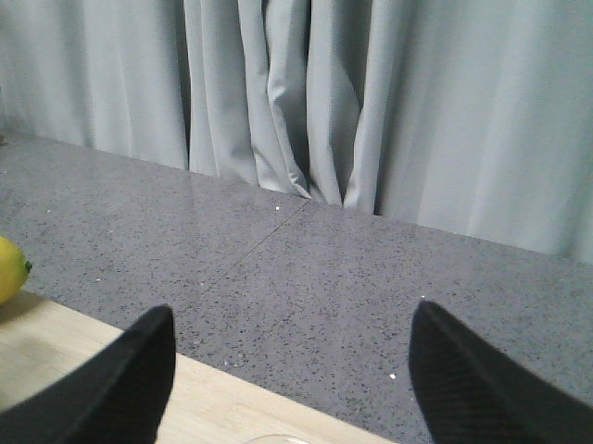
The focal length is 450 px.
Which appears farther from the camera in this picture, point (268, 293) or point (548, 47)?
point (548, 47)

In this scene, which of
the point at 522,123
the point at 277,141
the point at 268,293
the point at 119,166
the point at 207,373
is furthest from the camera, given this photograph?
the point at 119,166

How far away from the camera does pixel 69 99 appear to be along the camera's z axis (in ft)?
2.39

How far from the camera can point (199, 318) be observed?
0.37 metres

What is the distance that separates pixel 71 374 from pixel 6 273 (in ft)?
0.96

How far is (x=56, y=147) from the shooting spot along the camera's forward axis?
73.7cm

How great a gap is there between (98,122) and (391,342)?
60.0 cm

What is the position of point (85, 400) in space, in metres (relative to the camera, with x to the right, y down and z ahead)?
(-0.034, 0.030, 0.073)

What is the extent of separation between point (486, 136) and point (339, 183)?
0.595 feet

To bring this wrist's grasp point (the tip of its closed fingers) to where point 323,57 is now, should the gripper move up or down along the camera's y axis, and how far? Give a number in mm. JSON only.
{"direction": "up", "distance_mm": 203}

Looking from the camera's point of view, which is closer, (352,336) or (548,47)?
(352,336)

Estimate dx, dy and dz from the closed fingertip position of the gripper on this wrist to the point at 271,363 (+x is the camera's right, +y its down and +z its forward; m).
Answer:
(-0.021, 0.079, 0.214)

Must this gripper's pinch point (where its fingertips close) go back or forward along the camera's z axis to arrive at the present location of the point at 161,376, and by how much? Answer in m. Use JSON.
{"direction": "back", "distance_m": 0.018}

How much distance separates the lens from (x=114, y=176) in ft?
2.10

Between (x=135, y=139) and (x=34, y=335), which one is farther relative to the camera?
(x=135, y=139)

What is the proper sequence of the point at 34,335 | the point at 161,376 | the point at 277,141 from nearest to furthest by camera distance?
the point at 161,376 < the point at 34,335 < the point at 277,141

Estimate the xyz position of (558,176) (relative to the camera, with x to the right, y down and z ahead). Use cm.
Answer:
(27.0, -3.7, 47.8)

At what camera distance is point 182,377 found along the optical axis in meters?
0.29

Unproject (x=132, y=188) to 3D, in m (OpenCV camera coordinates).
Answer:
(-0.223, -0.032, 0.606)

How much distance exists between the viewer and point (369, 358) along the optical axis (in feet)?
1.12

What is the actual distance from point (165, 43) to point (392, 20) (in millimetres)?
312

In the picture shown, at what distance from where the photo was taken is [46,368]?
0.959 ft

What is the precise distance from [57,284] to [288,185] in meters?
0.30

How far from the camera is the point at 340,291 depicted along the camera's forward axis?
41.7cm

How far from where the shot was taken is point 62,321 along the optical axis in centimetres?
33.3

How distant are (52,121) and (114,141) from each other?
0.410ft

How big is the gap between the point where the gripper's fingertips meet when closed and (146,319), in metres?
0.04
